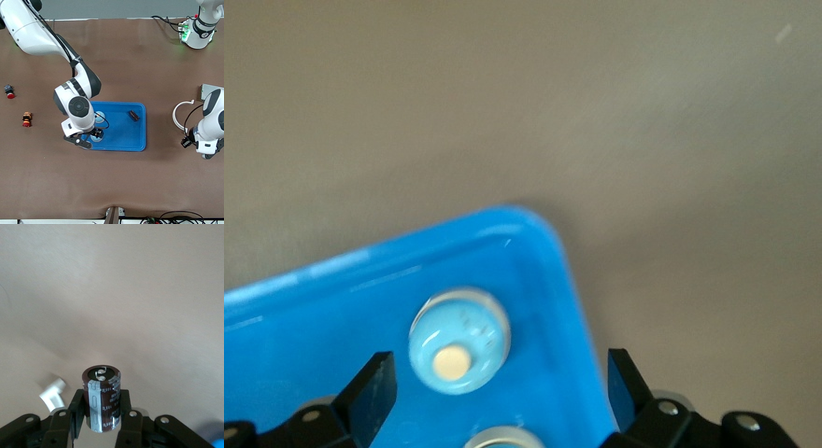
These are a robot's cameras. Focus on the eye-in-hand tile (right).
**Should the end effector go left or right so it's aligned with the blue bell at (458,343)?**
left

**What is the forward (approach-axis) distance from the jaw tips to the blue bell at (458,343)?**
4.2 cm

